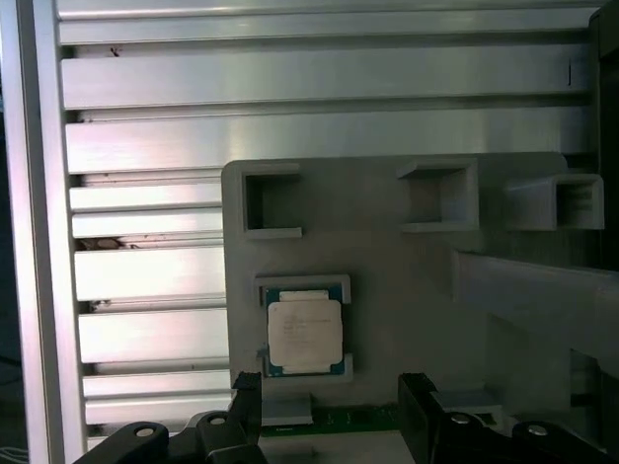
From the camera's point of view, which is nearer: point (255, 167) or point (534, 138)?
=> Point (255, 167)
If I'm looking through this camera, how far away is point (381, 11)?
=> About 24.4 cm
So how far away from us is point (502, 356) in this picture?
=> About 24.7 cm
what is distance of point (280, 337) to the camera
=> About 22.6 cm
Is the separation between point (180, 327) and the camera under 10 cm?
=> No
What is the distance between the camera and point (166, 354)?
=> About 24.6 cm
